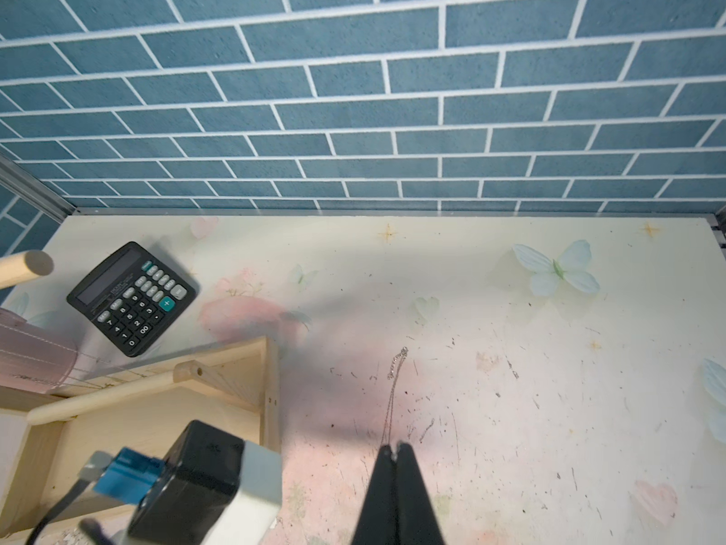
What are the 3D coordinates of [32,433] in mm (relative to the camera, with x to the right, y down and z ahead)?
(-401, 183, 404)

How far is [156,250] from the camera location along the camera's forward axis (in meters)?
0.571

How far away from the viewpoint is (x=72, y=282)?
57.0 cm

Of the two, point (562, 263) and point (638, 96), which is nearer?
point (638, 96)

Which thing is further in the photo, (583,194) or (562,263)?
(583,194)

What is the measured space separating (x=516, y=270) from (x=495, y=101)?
0.208 metres

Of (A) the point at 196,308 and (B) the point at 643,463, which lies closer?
(B) the point at 643,463

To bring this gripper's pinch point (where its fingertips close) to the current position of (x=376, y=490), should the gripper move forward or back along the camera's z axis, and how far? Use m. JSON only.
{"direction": "back", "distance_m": 0.021}

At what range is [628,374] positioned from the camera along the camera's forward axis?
334mm

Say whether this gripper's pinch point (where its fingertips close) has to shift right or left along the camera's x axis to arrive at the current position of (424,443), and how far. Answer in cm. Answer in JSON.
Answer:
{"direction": "right", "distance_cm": 6.3}

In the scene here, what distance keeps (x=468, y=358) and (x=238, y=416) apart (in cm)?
30.1

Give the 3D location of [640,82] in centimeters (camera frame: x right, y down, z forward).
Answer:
(30.9, -19.6, 31.9)

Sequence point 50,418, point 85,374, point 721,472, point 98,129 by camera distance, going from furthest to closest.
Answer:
point 98,129
point 85,374
point 50,418
point 721,472

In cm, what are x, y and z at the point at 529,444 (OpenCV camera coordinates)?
(18.7, 17.9, 32.1)

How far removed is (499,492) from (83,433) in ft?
1.719

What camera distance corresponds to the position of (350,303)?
448mm

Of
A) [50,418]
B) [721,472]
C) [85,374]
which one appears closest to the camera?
[721,472]

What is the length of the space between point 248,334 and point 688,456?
21.35 inches

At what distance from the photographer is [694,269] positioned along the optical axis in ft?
1.234

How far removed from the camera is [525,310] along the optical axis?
1.291 feet

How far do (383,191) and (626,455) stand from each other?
45.1 centimetres

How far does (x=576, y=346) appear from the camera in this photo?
360 millimetres

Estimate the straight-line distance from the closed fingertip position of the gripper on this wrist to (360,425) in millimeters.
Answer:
297

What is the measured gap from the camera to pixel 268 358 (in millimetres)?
396

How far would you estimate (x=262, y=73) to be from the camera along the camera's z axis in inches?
15.47

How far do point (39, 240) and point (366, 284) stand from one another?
0.690 meters

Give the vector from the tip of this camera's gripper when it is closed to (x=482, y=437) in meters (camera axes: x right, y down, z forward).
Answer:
(0.129, 0.122, 0.241)
